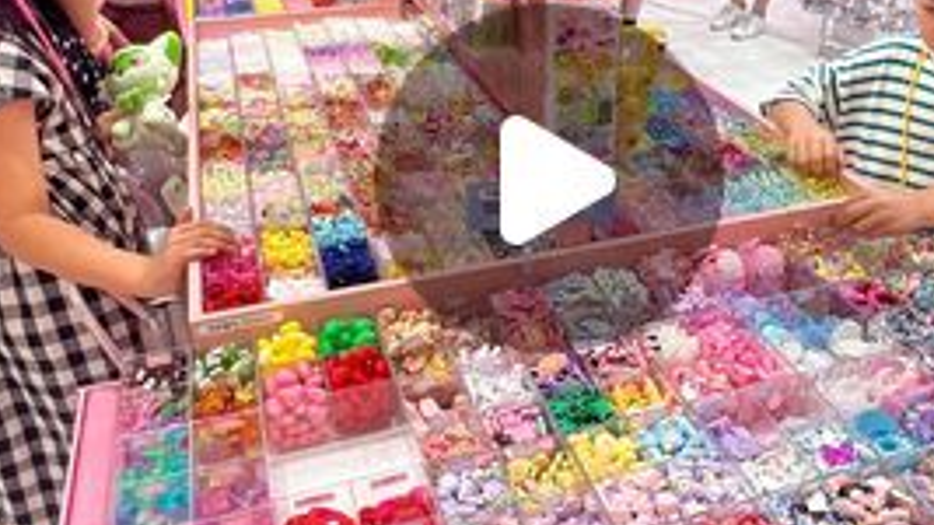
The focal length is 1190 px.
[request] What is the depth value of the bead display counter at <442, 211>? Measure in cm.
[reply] 176.5
